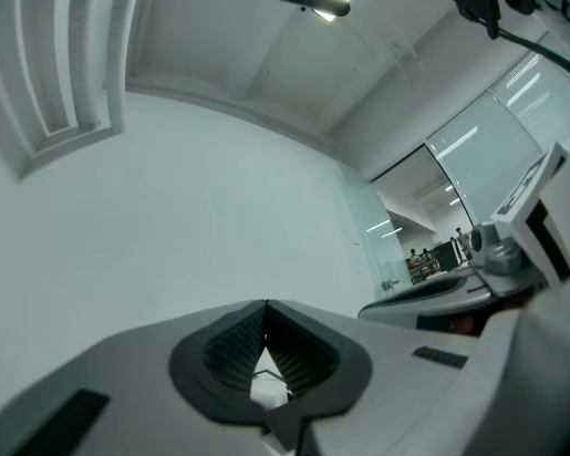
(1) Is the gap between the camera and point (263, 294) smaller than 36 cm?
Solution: No.
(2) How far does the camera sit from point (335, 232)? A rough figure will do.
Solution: 113 cm.
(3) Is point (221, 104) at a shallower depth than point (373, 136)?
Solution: Yes.
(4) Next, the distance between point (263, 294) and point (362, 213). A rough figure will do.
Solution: 118 cm.
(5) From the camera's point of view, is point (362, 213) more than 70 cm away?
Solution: Yes.
